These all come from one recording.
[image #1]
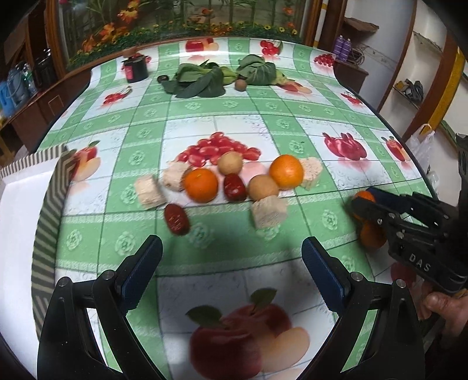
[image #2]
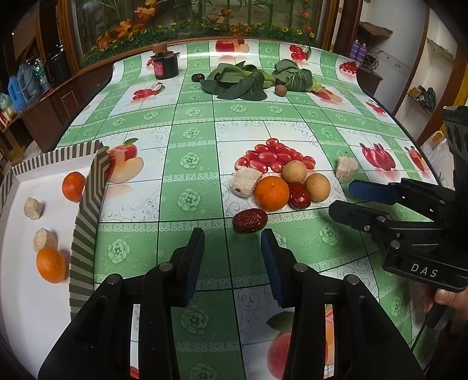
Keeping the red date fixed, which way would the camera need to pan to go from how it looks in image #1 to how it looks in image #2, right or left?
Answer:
left
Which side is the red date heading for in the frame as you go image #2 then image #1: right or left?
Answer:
left
